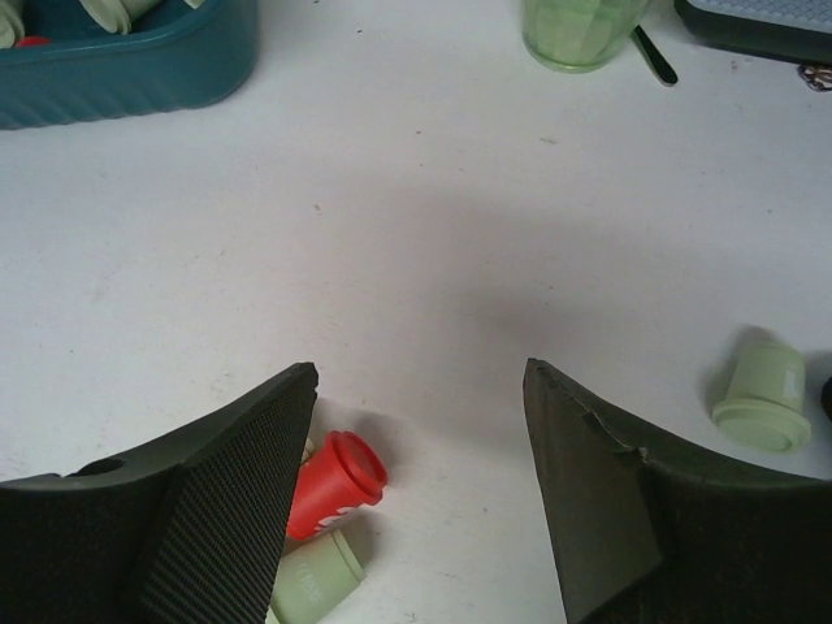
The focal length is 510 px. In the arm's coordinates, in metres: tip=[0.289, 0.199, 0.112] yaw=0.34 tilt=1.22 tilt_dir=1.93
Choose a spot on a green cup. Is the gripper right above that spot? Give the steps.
Green cup: pixel (758, 415)
Spot straight below the gripper: (419, 424)
Gap right in the image: about 0.144 m
Gap up in the image: about -0.002 m
Image right, in the arm's axes = (cos(yaw), sin(yaw)) = (cos(0.34), sin(0.34)) = (0.943, 0.333)
Image up, in the arm's axes = (-sin(yaw), cos(yaw)) = (-0.333, 0.943)
Move = gap right * image right + gap up * image up = 0.144 * (0.943, 0.333) + (-0.002) * (-0.333, 0.943) = (0.136, 0.046) m
Goal = tip + move = (0.289, 0.199) + (0.136, 0.046) = (0.425, 0.245) m
Distance to move = sqrt(0.136^2 + 0.046^2) = 0.144 m
Lined up (within 0.02 m)? 0.144 >= 0.02, so no
